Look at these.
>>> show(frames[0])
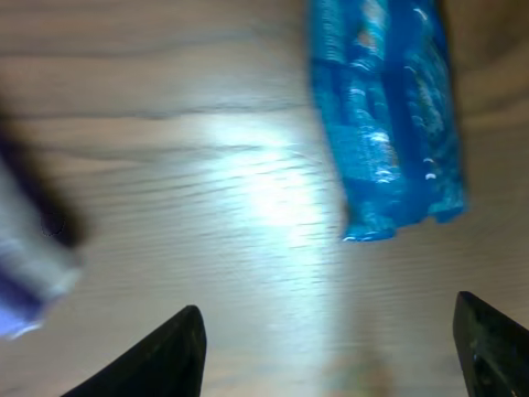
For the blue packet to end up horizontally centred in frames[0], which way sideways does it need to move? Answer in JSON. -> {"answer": "left"}
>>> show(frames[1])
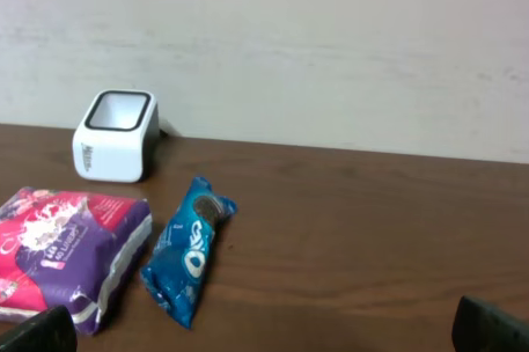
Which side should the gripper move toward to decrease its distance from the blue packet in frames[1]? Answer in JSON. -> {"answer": "left"}
